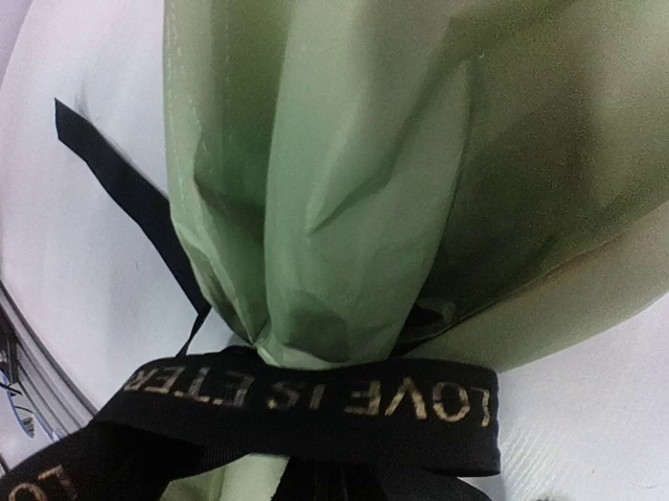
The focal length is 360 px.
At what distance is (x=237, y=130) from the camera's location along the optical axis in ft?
0.330

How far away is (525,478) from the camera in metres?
0.113

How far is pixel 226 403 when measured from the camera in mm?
73

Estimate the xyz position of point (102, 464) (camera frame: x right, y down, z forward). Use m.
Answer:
(-0.044, 0.042, 0.053)

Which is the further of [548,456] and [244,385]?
[548,456]

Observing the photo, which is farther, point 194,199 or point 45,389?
point 45,389

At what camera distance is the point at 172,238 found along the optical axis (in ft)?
0.571

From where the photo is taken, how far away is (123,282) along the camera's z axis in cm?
19.6

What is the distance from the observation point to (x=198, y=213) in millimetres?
97

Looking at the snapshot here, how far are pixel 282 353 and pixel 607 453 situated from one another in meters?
0.138

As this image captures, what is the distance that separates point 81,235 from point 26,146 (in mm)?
168

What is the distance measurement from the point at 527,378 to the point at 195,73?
151mm

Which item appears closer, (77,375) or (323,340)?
(323,340)

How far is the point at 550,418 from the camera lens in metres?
0.110

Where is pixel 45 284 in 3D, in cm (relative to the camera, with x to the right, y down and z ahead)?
(-24.6, 2.9, 24.8)

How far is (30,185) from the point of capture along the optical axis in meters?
0.259

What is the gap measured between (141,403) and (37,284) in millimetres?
294
